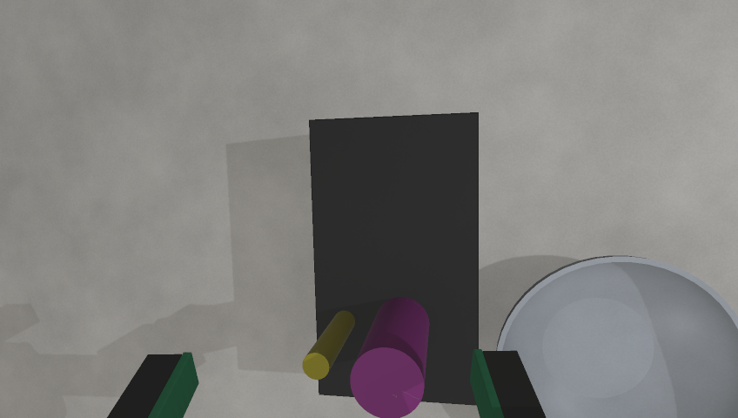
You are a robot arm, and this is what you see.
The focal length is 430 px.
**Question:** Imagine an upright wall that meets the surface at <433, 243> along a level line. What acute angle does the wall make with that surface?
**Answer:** 90°

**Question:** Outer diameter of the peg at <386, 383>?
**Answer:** 0.02 m

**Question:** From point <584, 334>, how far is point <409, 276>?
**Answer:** 0.10 m

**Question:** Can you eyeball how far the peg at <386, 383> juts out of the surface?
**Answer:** 0.05 m

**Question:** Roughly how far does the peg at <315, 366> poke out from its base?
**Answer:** 0.04 m

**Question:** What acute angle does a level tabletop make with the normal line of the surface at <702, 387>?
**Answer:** 43°

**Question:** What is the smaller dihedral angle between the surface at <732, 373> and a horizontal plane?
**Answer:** 68°

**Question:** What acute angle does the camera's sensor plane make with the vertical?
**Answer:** 79°

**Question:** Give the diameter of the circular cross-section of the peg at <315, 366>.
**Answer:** 0.01 m

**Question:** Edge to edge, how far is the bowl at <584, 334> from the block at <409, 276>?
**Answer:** 0.01 m

